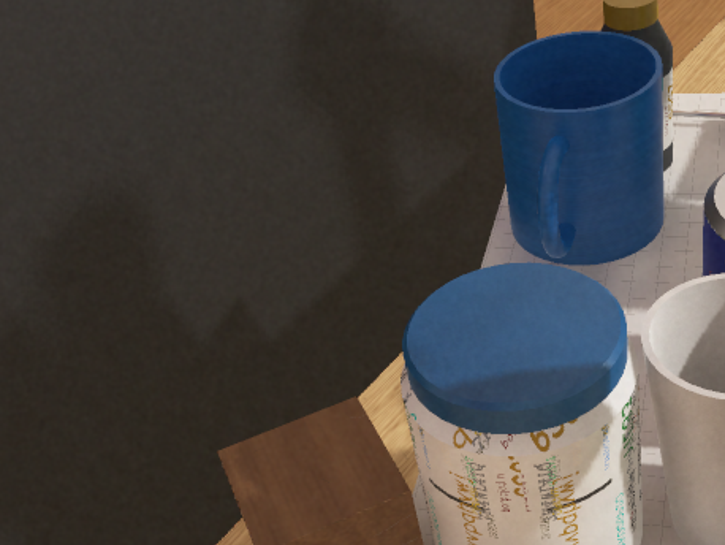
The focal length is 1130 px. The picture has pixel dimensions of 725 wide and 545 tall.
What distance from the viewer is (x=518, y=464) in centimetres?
38.0

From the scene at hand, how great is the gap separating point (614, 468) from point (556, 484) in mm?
26

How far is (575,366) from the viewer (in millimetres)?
378

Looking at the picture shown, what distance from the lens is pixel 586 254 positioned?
60.2 centimetres

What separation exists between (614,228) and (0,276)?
444 millimetres

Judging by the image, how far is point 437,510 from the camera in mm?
425

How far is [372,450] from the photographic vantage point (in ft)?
1.445

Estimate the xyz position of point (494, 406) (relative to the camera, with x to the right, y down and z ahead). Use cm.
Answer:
(4.4, 4.4, 37.1)

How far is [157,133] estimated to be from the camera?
895 millimetres

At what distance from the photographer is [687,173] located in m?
0.659

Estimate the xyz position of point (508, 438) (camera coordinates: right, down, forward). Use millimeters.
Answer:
(50, 56, 378)

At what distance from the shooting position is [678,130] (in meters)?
0.698

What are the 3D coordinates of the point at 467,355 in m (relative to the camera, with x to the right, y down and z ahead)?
(0.037, 0.029, 0.392)

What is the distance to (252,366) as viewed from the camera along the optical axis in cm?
105.2
